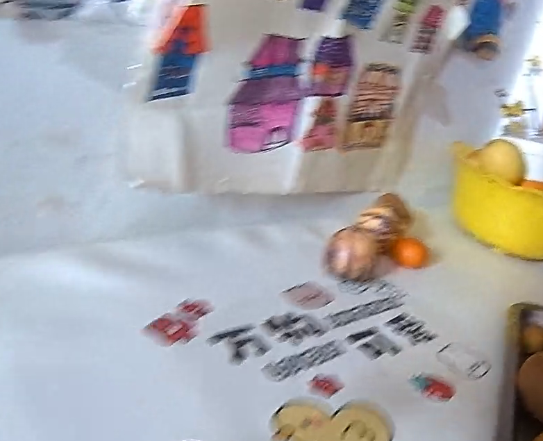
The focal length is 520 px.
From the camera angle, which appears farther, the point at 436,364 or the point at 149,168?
the point at 149,168

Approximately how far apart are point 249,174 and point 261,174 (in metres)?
0.01

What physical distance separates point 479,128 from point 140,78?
513 millimetres

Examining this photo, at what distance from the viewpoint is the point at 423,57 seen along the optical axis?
569 mm

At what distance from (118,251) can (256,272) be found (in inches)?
4.56

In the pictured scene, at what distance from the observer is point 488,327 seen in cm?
42.1

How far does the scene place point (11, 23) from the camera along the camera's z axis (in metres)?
0.30

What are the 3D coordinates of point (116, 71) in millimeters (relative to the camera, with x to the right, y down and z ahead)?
(-121, -116, 372)

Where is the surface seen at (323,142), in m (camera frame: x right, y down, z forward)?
(0.051, -0.080, 0.522)

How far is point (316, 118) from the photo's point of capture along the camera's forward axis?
50.1cm

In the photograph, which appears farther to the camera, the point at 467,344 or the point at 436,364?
the point at 467,344

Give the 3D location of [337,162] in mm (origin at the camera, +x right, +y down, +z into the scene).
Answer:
(69, -63, 549)

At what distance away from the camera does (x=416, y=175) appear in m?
0.67

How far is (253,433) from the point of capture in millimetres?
254

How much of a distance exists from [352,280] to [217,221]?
0.14 meters

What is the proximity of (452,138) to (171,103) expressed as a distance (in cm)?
42.7

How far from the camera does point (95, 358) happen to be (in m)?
0.28

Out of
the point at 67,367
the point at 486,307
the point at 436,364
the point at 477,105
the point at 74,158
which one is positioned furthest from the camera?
the point at 477,105

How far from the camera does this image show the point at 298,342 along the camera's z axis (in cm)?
34.3

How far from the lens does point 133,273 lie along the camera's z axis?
38.0 cm

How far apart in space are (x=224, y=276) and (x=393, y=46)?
1.026 ft

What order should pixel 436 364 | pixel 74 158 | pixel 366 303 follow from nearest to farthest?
pixel 436 364 → pixel 74 158 → pixel 366 303

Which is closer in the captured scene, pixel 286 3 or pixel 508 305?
pixel 286 3
